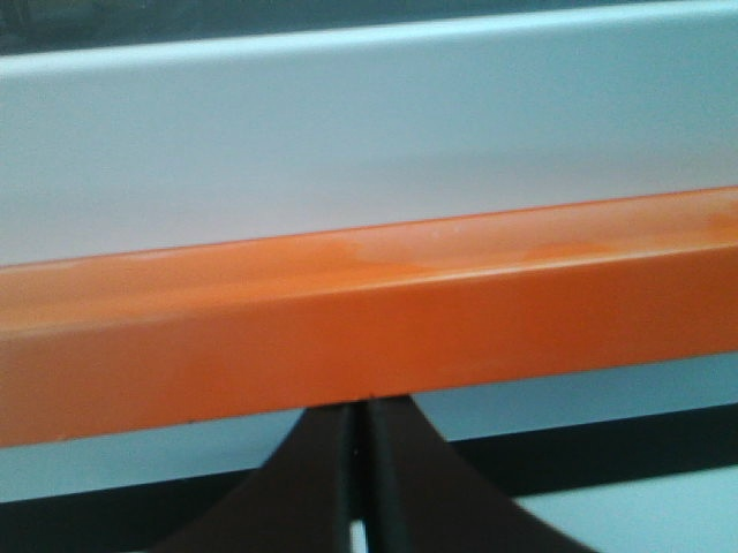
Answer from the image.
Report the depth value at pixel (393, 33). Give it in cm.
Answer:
10.6
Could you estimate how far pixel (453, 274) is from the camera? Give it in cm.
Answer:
9.9
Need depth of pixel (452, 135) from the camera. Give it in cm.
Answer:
11.6
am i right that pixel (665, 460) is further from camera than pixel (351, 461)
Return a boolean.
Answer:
true
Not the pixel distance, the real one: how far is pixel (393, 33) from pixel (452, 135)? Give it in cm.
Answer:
2.3
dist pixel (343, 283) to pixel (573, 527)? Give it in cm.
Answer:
12.4
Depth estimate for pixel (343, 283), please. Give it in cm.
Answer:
10.0
